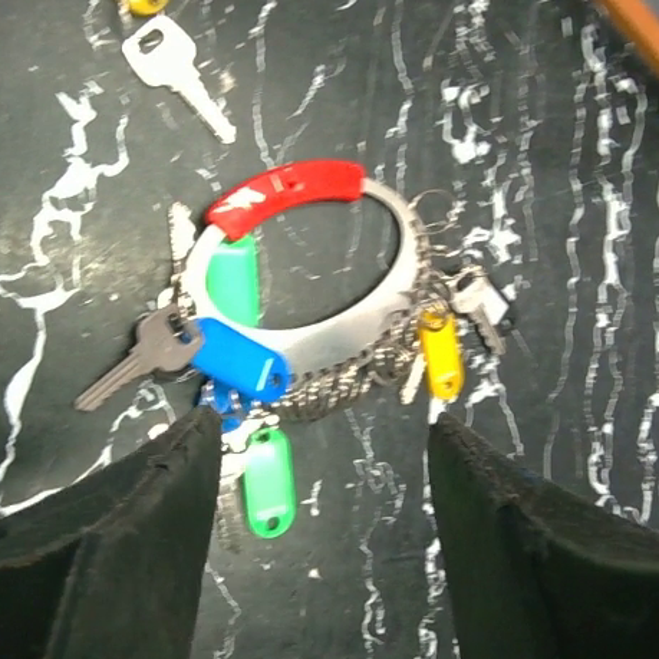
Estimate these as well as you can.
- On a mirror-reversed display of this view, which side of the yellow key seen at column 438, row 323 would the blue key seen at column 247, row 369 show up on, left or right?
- Right
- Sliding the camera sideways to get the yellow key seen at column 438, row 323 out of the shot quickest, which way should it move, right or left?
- Left
